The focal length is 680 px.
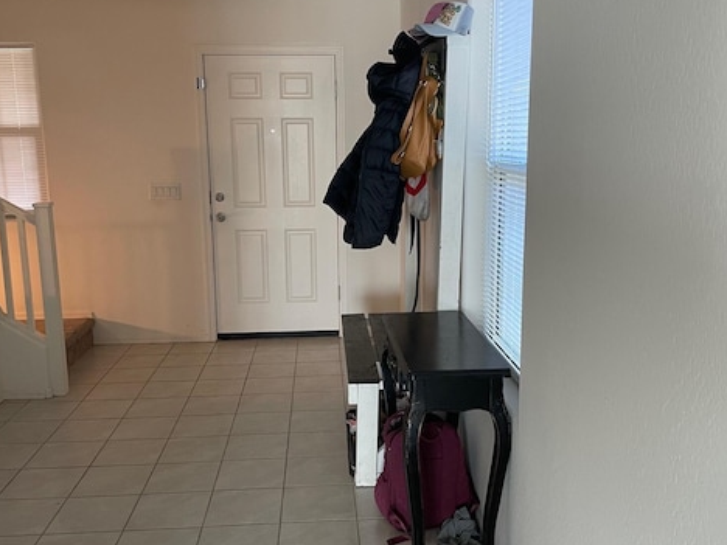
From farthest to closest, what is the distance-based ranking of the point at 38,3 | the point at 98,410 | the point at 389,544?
the point at 38,3
the point at 98,410
the point at 389,544

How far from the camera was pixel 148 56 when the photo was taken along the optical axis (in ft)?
14.5

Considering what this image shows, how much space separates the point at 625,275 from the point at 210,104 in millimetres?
3803

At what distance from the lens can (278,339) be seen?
15.9 feet

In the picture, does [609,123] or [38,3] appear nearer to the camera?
[609,123]

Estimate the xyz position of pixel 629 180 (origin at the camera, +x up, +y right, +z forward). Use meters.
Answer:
(0.16, 0.46, 1.18)

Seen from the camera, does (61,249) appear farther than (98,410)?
Yes

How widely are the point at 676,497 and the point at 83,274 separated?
4347mm

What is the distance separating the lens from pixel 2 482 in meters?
2.80

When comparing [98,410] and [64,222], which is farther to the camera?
[64,222]

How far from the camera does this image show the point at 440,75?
8.54 ft

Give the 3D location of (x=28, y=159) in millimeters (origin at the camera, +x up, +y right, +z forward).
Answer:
(757, -2235, 4508)

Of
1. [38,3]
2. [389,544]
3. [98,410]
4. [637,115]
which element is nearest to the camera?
[637,115]

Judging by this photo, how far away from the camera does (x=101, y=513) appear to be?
2.56 meters

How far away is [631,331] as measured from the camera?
46.3 inches

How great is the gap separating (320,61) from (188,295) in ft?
6.05

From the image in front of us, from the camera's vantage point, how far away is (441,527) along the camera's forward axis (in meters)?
2.35

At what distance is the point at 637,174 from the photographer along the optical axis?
115cm

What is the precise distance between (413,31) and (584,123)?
1.38 meters

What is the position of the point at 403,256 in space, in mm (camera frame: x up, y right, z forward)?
(105, 266, 4566)

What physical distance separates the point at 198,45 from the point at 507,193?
9.57ft

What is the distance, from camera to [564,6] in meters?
1.47

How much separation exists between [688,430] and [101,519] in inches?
86.9
